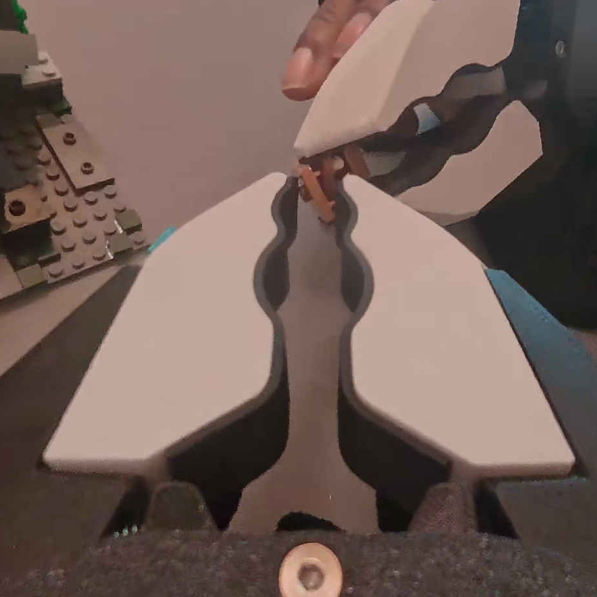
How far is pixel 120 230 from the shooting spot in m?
0.21

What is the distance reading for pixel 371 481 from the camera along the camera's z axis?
0.08 metres

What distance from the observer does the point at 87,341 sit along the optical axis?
0.08m

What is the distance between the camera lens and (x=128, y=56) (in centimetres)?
25.2

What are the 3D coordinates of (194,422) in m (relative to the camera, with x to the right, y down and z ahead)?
(-0.013, 0.015, 0.071)

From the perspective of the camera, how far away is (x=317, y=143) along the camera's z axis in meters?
0.13

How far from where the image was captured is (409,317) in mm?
85

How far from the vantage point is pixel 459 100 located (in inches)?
7.36

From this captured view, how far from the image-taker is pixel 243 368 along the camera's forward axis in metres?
0.08

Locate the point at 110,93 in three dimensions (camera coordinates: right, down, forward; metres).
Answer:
(-0.089, -0.098, 0.239)

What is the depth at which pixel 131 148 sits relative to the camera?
231 mm
